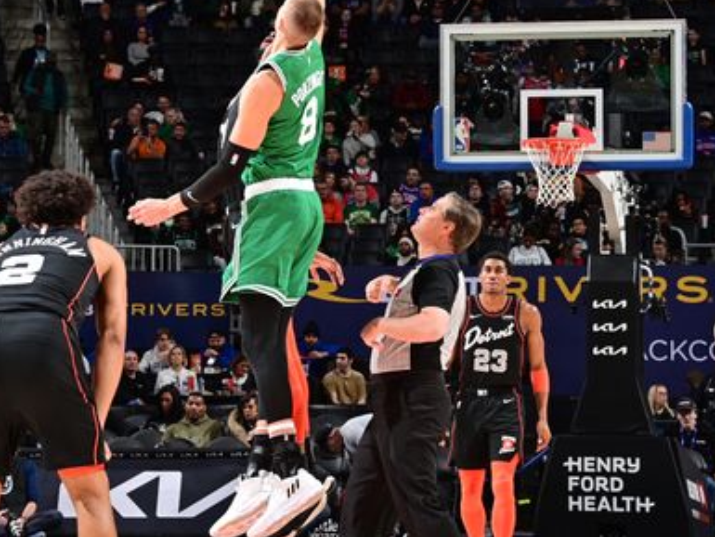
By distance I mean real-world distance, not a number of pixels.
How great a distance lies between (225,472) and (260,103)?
8.98 m

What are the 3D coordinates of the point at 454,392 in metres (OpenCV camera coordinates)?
(0.65, 0.84, 12.77)

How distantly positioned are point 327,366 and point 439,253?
9.74 metres

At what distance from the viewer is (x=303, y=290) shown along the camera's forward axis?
25.3 ft

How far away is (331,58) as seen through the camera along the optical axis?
2330 cm

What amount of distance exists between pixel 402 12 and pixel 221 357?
24.6ft

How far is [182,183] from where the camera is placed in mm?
21208

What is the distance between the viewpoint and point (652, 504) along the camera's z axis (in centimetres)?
1466

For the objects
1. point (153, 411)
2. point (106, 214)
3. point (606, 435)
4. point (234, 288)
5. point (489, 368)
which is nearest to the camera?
point (234, 288)

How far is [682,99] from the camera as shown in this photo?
14.9 m

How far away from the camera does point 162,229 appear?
68.4 feet

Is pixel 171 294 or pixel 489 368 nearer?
pixel 489 368

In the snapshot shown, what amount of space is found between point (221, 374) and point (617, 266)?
4.99 metres

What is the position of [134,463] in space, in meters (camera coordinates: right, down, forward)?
(-1.90, 1.66, 16.06)

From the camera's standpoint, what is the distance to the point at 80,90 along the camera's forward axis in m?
24.5

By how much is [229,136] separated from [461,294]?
1.73 m

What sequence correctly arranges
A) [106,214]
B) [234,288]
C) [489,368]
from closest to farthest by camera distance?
[234,288] → [489,368] → [106,214]

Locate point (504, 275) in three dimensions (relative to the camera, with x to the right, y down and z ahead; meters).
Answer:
(0.96, 0.05, 12.29)

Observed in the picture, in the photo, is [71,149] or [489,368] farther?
[71,149]

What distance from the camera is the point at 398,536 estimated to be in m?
15.8

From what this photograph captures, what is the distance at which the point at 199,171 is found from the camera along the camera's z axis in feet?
70.9

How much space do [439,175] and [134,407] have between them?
551 centimetres

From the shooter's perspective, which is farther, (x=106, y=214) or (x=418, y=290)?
(x=106, y=214)
